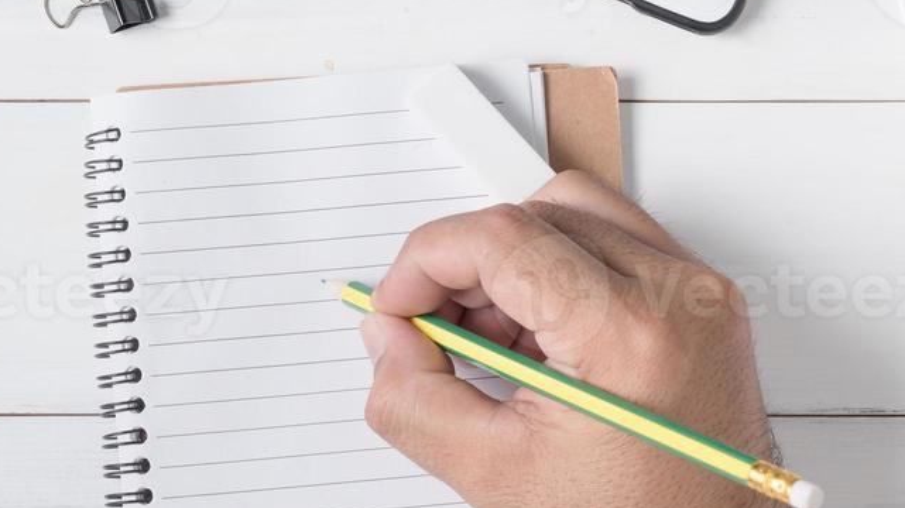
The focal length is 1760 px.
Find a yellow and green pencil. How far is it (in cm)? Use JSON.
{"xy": [606, 405], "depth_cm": 50.6}
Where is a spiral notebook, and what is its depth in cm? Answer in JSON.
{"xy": [281, 405], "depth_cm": 58.8}
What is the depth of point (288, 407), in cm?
58.8
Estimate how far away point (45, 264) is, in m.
0.600
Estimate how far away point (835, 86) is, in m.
0.598
